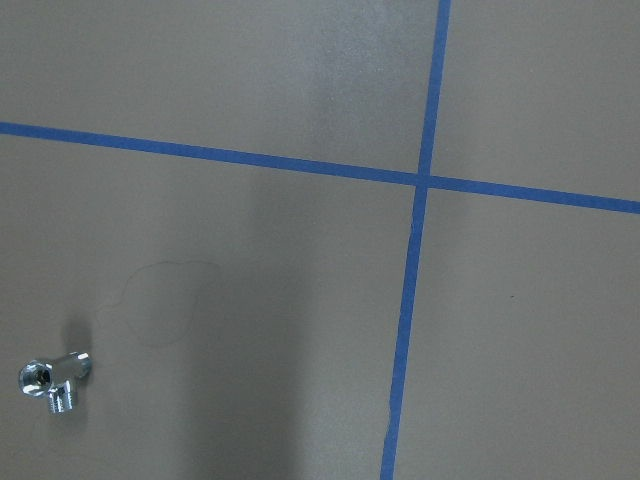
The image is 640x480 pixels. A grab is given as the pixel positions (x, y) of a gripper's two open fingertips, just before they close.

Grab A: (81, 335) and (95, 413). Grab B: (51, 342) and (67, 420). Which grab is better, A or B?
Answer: B

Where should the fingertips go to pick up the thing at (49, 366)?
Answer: [[15, 364], [98, 389]]

